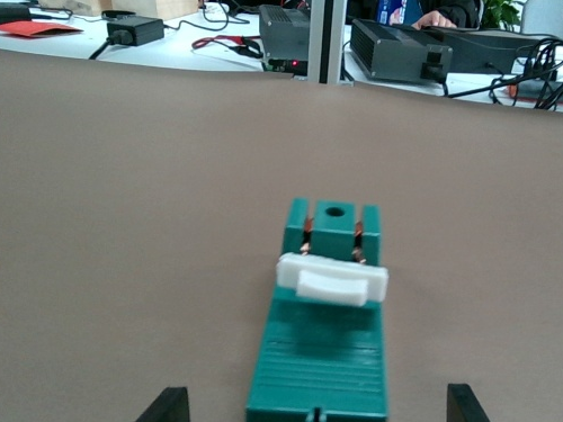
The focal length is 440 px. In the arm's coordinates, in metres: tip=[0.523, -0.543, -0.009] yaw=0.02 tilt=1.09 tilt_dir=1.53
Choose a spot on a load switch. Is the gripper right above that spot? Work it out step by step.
Load switch: at (321, 366)
Where the gripper would land: (320, 394)
Offset right in the image ≈ -0.001 m
Offset up in the image ≈ -0.012 m (measured parallel to the ground, though from here the point appears above the landing spot)
Image right, in the arm's axes = (cos(yaw), sin(yaw)) = (cos(0.02), sin(0.02)) = (1.000, 0.020)
Image up, in the arm's axes = (-sin(yaw), cos(yaw)) = (-0.020, 1.000)
Move = offset right × image right + offset up × image up = -0.001 × (1.000, 0.020) + (-0.012) × (-0.020, 1.000) = (-0.001, -0.012) m
Goal = tip + move = (0.523, -0.543) + (-0.001, -0.012) = (0.522, -0.555) m
Distance to move = √((-0.001)² + (-0.012)²) = 0.012 m
Lined up (within 0.02 m)? 0.012 < 0.02, so yes
